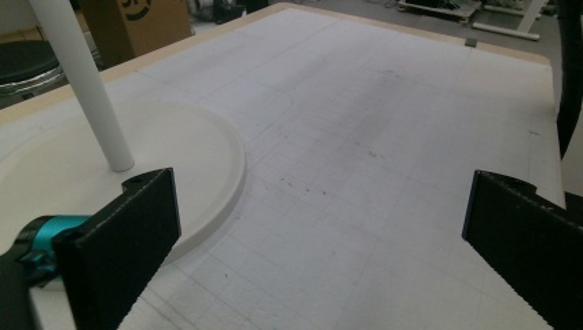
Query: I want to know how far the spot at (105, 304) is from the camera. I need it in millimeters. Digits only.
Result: 62
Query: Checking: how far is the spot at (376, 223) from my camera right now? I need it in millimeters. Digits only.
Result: 237
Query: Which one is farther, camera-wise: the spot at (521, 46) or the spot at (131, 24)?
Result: spot at (521, 46)
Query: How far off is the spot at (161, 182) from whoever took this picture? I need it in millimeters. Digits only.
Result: 86
